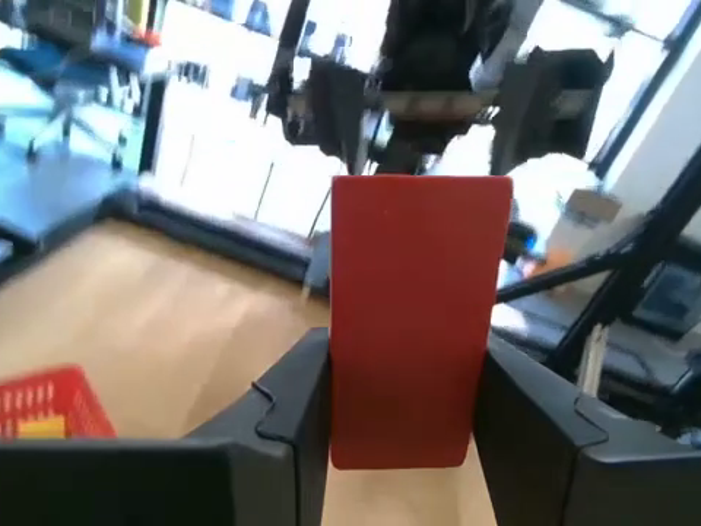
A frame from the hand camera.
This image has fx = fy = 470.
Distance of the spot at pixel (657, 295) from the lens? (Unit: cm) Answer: 315.4 centimetres
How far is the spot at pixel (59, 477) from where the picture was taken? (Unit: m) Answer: 0.035 metres
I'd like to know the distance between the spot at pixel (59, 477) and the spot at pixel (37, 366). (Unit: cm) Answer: 49.8 centimetres
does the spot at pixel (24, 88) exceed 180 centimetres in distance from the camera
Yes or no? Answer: Yes
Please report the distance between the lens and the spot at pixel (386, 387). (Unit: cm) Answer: 9.2 centimetres
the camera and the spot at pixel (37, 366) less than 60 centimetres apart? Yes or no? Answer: Yes
